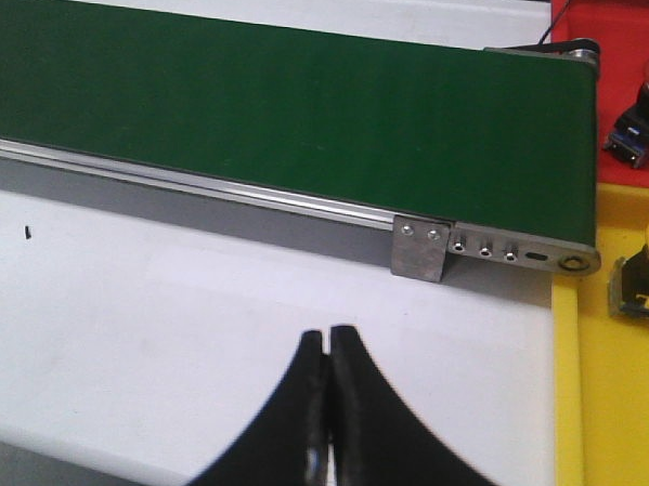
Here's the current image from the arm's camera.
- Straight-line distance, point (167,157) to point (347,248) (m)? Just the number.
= 0.136
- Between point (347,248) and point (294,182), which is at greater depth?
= point (347,248)
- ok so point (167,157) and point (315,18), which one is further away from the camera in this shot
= point (315,18)
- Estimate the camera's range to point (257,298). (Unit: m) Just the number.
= 0.365
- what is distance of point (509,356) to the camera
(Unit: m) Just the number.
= 0.331
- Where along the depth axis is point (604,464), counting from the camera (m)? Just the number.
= 0.295
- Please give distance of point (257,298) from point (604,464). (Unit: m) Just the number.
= 0.224
